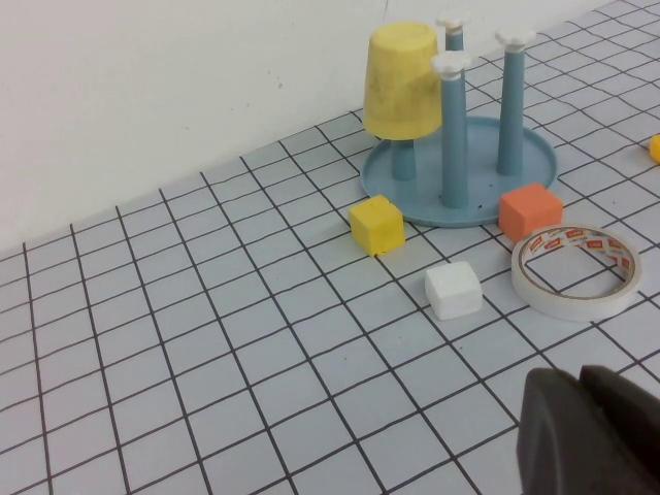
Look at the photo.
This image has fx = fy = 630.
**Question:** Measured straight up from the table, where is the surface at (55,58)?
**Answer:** 6.4 in

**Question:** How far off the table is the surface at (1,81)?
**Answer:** 6.2 in

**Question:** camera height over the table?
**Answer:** 14.0 in

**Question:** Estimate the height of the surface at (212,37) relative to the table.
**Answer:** 5.4 in

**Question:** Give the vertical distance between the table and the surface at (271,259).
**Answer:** 0.0 in

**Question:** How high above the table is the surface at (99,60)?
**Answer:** 5.8 in

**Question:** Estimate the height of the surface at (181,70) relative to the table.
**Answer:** 4.5 in

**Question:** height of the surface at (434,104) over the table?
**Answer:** 3.7 in

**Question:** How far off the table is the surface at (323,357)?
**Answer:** 0.0 in

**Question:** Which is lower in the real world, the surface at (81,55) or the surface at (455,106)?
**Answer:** the surface at (455,106)

